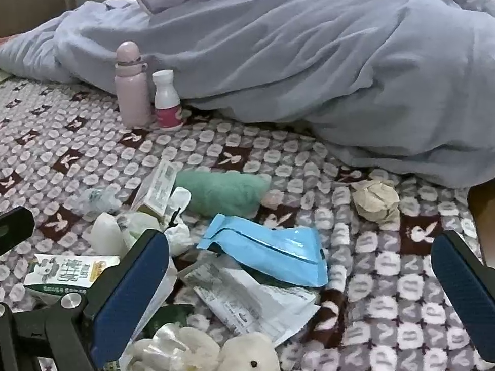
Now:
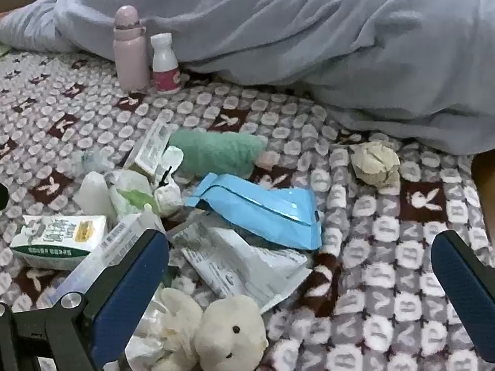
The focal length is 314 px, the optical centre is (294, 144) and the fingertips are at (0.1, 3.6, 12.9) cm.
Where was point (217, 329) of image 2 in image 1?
[236, 364]
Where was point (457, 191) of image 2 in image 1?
[454, 224]
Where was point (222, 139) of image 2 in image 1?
[227, 180]
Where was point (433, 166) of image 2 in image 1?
[431, 200]
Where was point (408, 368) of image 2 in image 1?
out of view
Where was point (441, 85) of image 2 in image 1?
[437, 123]
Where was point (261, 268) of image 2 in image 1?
[272, 305]
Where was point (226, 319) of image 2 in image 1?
[243, 354]
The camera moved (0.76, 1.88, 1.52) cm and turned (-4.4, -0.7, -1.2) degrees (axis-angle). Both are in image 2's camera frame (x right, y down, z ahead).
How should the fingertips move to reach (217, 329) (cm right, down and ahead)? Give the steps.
In image 1: (236, 364)
Lens distortion: too large to triangulate
Depth by eye ≈ 16.1 cm
Right of the camera ≈ -4.7 cm
Down from the camera ≈ 11.1 cm
From the fingertips = (right, down, depth) - fingertips = (-4.7, 11.1, 16.1) - (0.1, 3.6, 12.9) = (-4.8, 7.5, 3.2) cm
Would closing now pinch that exact spot? no
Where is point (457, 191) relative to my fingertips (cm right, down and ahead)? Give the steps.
In image 1: (454, 224)
Lens distortion: too large to triangulate
Depth by eye ≈ 30.0 cm
Right of the camera ≈ 17.3 cm
Down from the camera ≈ 5.0 cm
From the fingertips = (right, down, depth) - fingertips = (17.3, 5.0, 30.0) - (0.1, 3.6, 12.9) = (17.2, 1.4, 17.1) cm
Would closing now pinch that exact spot? no
